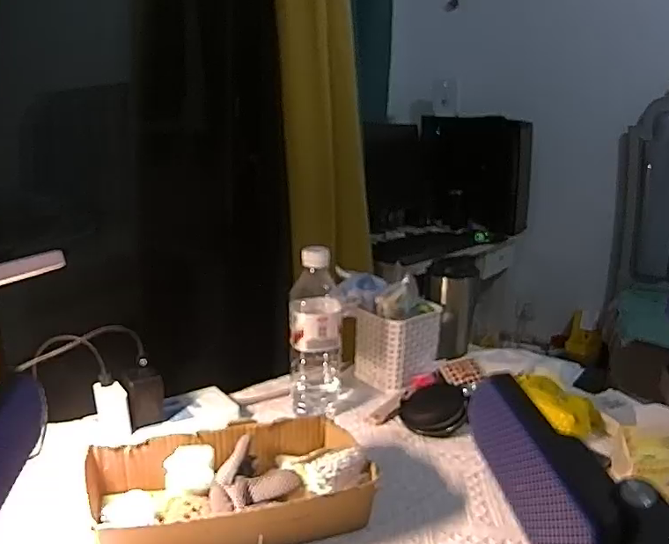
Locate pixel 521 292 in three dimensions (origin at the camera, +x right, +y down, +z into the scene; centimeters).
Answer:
(86.2, 10.4, 237.7)

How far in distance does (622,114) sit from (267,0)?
1.64m

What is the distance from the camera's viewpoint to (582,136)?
212.9 cm

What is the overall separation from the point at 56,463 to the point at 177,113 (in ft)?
2.79

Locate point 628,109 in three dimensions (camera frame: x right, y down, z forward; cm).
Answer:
(130.1, -65.9, 201.2)

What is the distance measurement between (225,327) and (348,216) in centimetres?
41.9

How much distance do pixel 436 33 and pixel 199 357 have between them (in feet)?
6.03

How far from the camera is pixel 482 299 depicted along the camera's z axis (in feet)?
7.71

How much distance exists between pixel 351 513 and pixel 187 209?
90.8 cm

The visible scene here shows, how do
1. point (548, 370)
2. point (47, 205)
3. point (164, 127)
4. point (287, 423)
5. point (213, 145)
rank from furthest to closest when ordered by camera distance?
1. point (213, 145)
2. point (164, 127)
3. point (47, 205)
4. point (548, 370)
5. point (287, 423)

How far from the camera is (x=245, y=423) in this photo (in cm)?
54.4

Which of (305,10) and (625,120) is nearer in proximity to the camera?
(305,10)

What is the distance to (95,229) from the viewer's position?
38.62 inches

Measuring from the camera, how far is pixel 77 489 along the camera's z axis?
49.7 cm

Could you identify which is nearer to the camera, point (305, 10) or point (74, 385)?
point (74, 385)

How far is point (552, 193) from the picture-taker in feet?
7.33

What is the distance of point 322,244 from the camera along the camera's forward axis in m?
1.31

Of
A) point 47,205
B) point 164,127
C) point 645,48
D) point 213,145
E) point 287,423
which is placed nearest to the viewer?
point 287,423

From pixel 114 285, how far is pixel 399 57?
1.85 m

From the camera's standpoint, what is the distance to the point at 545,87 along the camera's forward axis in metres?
2.15

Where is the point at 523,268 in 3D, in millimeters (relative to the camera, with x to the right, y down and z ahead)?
(863, -3, 2354)

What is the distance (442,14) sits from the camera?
7.402 ft

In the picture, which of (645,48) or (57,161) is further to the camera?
(645,48)
